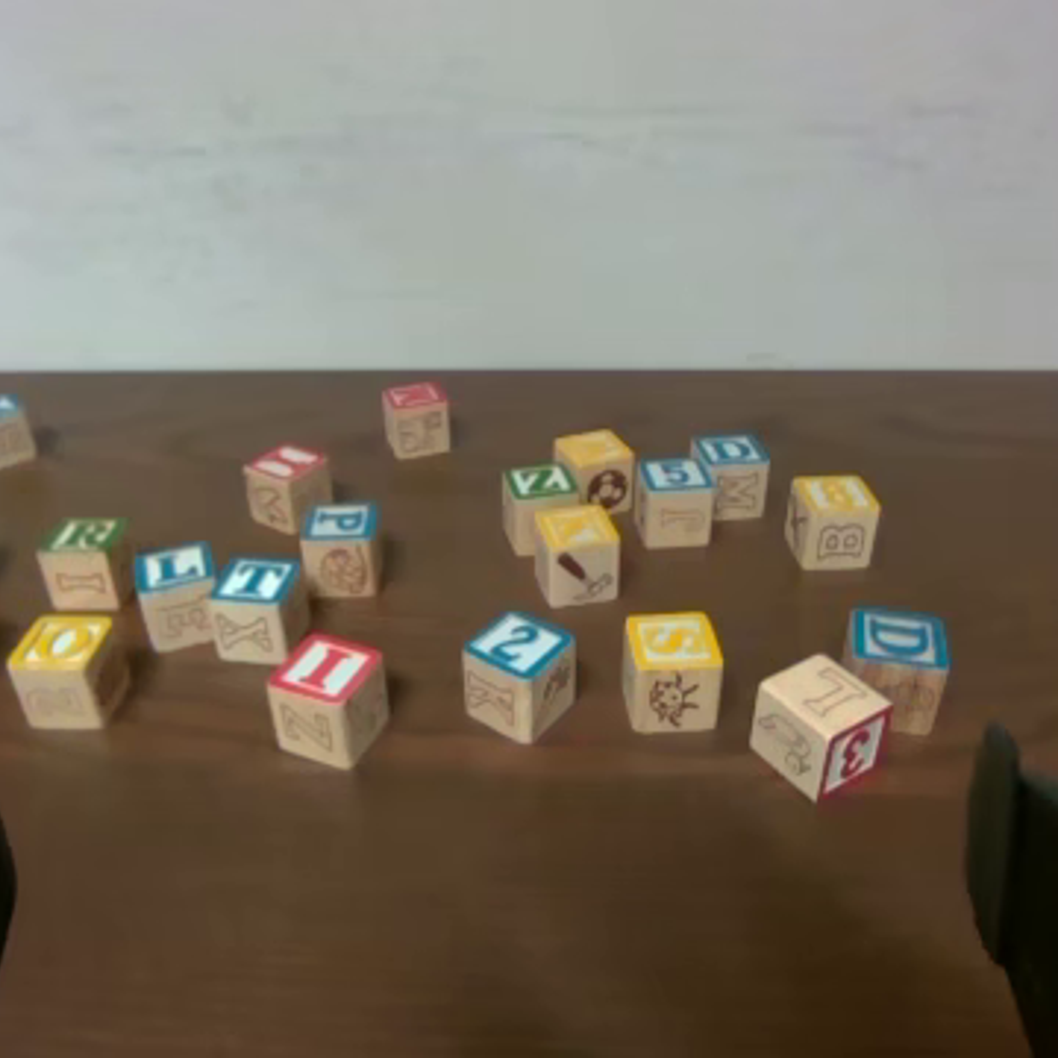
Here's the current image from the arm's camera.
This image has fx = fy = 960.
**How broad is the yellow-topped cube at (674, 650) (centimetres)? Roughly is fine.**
Roughly 3 cm.

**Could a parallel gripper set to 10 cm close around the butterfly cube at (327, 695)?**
Yes.

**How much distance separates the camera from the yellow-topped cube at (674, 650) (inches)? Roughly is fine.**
Roughly 13 in.

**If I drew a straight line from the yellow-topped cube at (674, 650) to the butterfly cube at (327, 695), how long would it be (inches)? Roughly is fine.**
Roughly 5 in.

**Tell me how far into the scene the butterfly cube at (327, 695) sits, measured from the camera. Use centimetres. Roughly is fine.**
Roughly 32 cm.

